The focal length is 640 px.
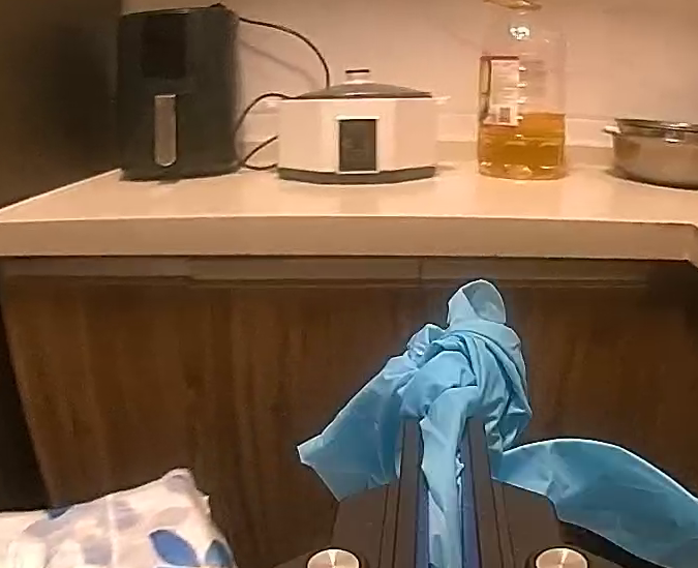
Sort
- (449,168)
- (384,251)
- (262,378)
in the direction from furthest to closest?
(449,168) > (262,378) > (384,251)

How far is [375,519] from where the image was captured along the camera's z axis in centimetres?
9.1

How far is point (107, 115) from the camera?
4.006ft

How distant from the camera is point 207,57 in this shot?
1069 mm

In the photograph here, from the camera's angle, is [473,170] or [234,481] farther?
[473,170]

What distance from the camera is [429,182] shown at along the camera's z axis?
1010 millimetres

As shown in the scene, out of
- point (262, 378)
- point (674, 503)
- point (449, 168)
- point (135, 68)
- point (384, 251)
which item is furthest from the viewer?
point (449, 168)

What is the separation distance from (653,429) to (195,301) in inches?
25.46

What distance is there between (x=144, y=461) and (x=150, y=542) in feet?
1.631

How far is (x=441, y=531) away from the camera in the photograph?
0.094 meters

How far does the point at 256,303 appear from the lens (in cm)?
80.9

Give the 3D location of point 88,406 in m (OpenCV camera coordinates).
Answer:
(-0.390, 0.177, 0.881)

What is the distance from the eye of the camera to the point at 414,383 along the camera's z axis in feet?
0.403

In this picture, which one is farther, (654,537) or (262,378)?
(262,378)

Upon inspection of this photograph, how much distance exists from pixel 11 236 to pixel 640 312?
85.1 cm

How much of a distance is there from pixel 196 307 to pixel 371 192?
289mm

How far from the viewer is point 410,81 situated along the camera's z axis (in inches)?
48.35

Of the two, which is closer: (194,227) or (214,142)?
(194,227)

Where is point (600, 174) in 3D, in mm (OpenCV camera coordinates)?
(477, -213, 1147)

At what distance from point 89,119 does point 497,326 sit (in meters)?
1.193

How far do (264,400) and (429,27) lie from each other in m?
0.800

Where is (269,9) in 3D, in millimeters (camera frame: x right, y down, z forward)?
(-176, -554, 1216)

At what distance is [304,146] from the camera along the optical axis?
0.995 meters
